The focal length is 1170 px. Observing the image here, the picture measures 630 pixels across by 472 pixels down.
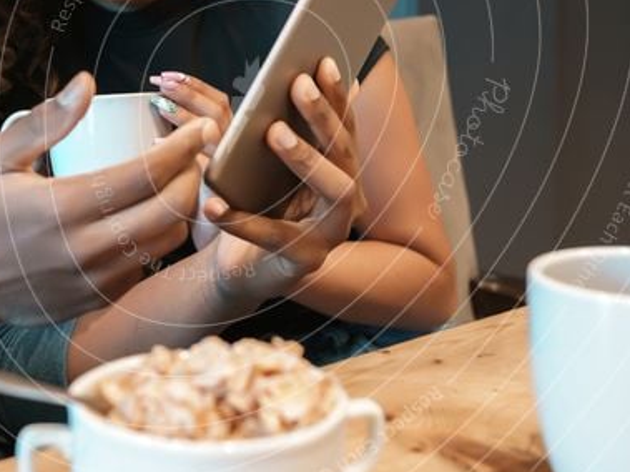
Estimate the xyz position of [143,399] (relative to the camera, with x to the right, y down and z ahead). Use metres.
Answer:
(-0.04, 0.04, 0.26)

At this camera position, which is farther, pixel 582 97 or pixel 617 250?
pixel 582 97

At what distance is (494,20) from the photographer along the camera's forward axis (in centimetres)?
112

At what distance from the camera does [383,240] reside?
0.66 meters

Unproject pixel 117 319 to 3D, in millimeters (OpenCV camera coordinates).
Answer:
(-88, 37, 521)

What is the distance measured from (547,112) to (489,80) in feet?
0.30

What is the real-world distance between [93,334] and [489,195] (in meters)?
0.59

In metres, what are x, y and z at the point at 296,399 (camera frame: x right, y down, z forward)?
(0.00, 0.04, 0.26)

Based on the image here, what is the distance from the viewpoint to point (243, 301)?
20.1 inches

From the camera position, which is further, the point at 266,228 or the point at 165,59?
the point at 165,59

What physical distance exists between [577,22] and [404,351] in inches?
31.5

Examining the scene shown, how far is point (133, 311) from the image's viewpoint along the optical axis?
52 cm

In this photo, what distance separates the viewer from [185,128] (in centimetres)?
38

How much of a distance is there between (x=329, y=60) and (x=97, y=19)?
231mm

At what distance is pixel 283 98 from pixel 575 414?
18cm

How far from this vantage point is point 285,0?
0.64 meters

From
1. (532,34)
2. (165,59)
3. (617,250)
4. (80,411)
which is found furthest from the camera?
(532,34)

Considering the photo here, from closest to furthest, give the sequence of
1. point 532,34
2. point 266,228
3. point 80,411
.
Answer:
point 80,411, point 266,228, point 532,34

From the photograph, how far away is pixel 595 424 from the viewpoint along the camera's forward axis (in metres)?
0.27

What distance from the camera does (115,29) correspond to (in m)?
0.61

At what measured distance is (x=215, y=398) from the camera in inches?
10.3

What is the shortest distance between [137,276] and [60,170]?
0.14 metres

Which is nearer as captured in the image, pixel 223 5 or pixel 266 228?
pixel 266 228
